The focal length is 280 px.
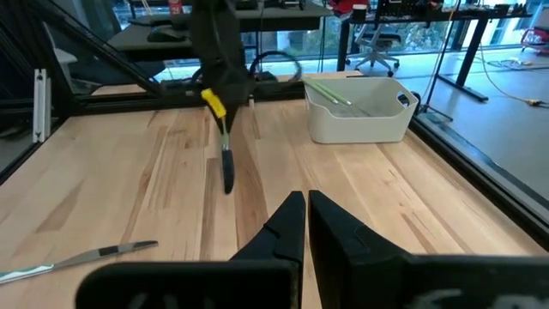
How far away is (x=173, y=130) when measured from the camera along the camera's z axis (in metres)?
0.572

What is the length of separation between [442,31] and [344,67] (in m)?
1.702

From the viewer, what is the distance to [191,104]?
0.662m

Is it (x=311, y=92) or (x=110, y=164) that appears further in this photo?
(x=311, y=92)

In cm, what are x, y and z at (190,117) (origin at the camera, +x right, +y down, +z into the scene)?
(-19.9, -8.4, 62.4)

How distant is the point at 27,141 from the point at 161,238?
41.4 centimetres

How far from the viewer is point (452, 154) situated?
0.467 m

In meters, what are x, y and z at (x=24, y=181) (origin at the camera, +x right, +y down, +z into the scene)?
(-0.404, 0.042, 0.435)

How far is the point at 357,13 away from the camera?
2268 millimetres

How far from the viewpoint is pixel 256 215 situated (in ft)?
1.249

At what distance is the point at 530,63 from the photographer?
362.6cm

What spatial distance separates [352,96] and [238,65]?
0.308m

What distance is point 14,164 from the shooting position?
0.473 meters

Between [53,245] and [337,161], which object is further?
[337,161]

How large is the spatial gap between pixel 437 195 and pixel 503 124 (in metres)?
2.651

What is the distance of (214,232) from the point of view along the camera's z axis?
35.5 centimetres

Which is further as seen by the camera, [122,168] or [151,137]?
[151,137]

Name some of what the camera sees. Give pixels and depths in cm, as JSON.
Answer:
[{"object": "iridescent blue-green knife", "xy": [77, 257], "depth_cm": 32.2}]
